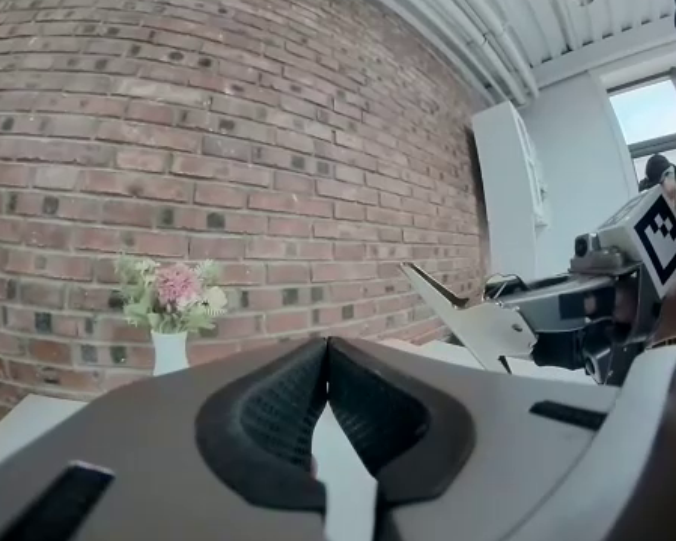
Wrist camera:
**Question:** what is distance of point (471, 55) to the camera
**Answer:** Somewhere near 118.2 cm.

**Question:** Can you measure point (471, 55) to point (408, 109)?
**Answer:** Around 126.4 cm.

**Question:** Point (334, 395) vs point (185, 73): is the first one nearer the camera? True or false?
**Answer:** True.

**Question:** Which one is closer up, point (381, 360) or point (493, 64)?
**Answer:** It looks like point (381, 360) is nearer.

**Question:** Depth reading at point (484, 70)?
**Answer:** It's 131.8 cm away.

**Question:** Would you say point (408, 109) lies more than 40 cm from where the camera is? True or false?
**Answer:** True.

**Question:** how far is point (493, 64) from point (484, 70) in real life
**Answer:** They're about 9.8 cm apart.

